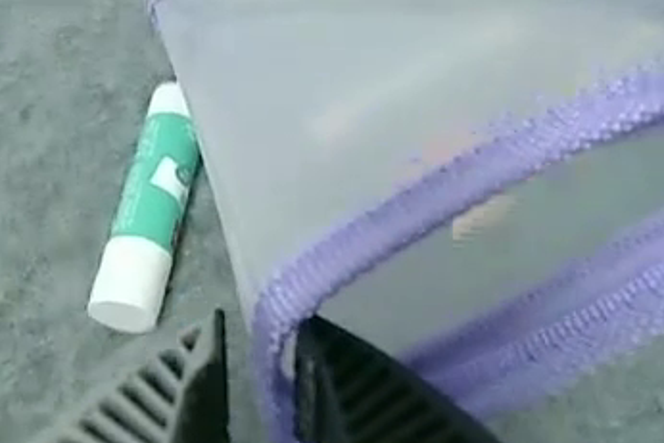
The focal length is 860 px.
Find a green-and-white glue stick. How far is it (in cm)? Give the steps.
Pixel: (135, 263)
Endpoints: (122, 200), (181, 216)
Span in the image = sqrt((181 - 122)^2 + (216 - 200)^2) = 61 px
True span ≈ 1.8 cm
Depth = focal length * true span / span in the image = 860 * 1.8 / 61 = 25.4 cm
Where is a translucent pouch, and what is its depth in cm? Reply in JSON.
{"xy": [450, 114], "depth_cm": 26.2}
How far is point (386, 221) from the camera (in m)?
0.114
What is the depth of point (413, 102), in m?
0.268
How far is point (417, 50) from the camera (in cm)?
28.2
